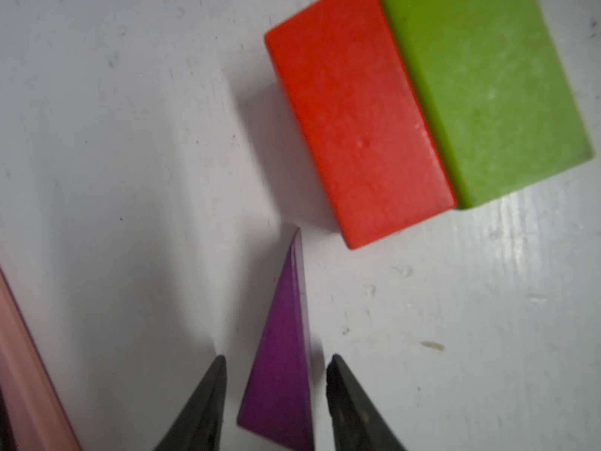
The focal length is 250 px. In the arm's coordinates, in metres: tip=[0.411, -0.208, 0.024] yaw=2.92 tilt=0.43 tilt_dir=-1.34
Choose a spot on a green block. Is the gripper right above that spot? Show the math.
Green block: at (492, 90)
Where the gripper would land: (281, 348)
Error right in the picture ≈ 0.055 m
Error up in the picture ≈ 0.082 m
Picture right, in the arm's axes = (cos(yaw), sin(yaw)) = (cos(2.92), sin(2.92)) = (-0.976, 0.220)
Picture up, in the arm's axes = (-sin(yaw), cos(yaw)) = (-0.220, -0.976)
Move = error right × picture right + error up × picture up = 0.055 × (-0.976, 0.220) + 0.082 × (-0.220, -0.976) = (-0.072, -0.068) m
New position = tip + move = (0.411, -0.208) + (-0.072, -0.068) = (0.339, -0.276) m
Distance to move = √((-0.072)² + (-0.068)²) = 0.099 m
Lined up (within 0.02 m)? 0.099 ≥ 0.02, so no
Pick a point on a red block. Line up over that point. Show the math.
Red block: at (332, 49)
Where the gripper would land: (281, 348)
Error right in the picture ≈ 0.018 m
Error up in the picture ≈ 0.093 m
Picture right, in the arm's axes = (cos(yaw), sin(yaw)) = (cos(2.92), sin(2.92)) = (-0.976, 0.220)
Picture up, in the arm's axes = (-sin(yaw), cos(yaw)) = (-0.220, -0.976)
Move = error right × picture right + error up × picture up = 0.018 × (-0.976, 0.220) + 0.093 × (-0.220, -0.976) = (-0.038, -0.087) m
New position = tip + move = (0.411, -0.208) + (-0.038, -0.087) = (0.373, -0.295) m
Distance to move = √((-0.038)² + (-0.087)²) = 0.095 m
Lined up before moving (within 0.02 m)? 0.095 ≥ 0.02, so no
